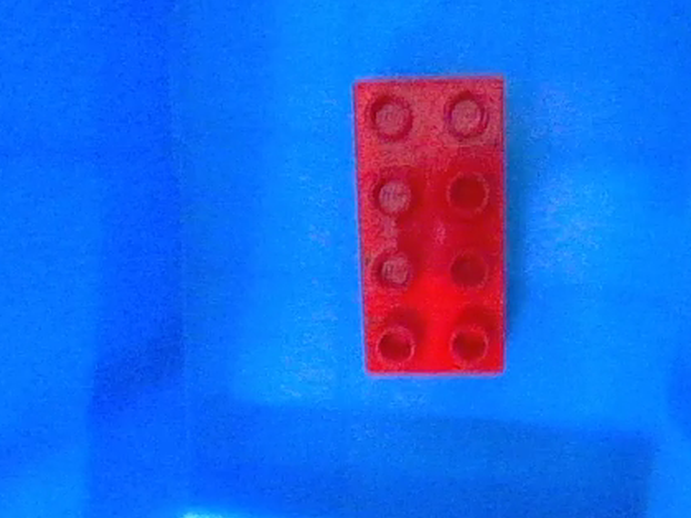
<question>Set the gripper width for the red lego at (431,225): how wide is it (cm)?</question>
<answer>3.2 cm</answer>
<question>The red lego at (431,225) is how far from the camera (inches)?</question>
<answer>5.6 in</answer>
